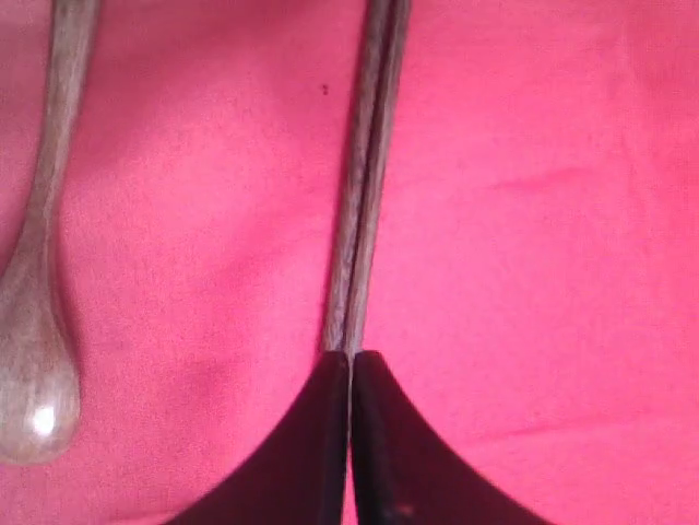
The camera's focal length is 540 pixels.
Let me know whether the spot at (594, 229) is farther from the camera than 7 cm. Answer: Yes.
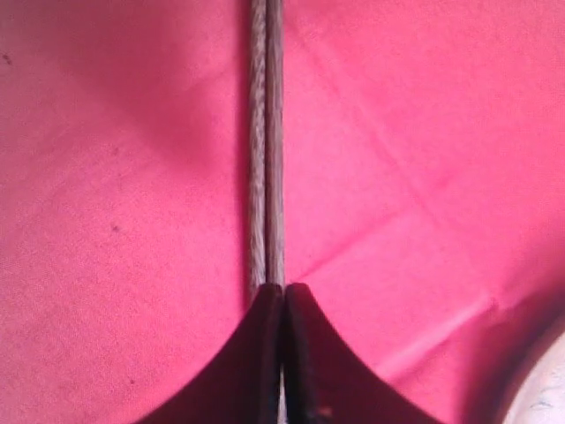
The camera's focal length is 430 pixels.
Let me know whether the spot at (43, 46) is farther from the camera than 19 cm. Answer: No.
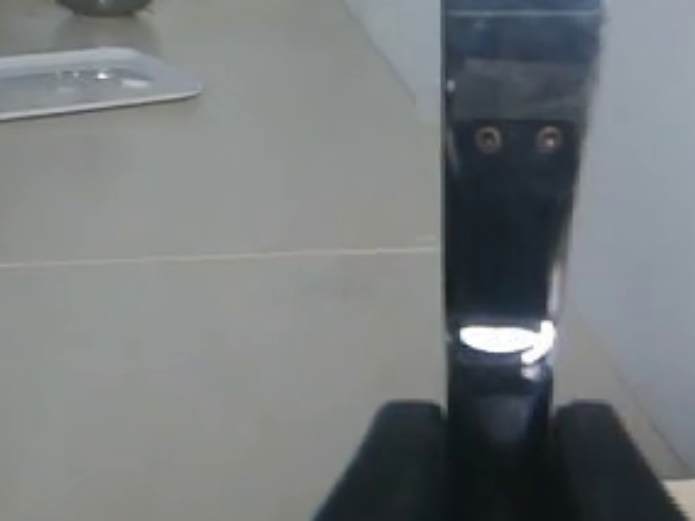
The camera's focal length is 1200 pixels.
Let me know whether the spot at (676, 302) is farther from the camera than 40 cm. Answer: Yes.
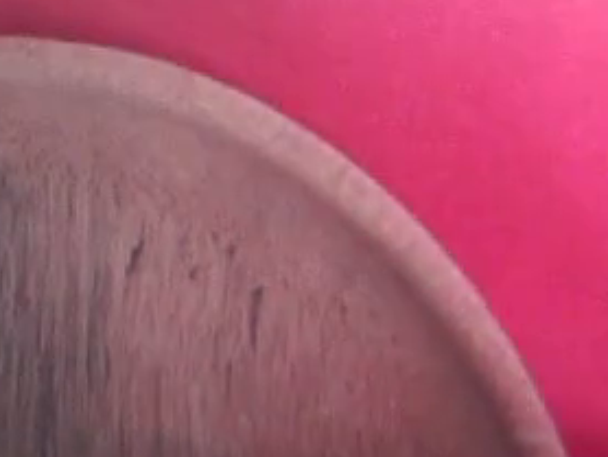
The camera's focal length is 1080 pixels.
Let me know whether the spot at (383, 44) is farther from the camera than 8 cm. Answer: Yes.
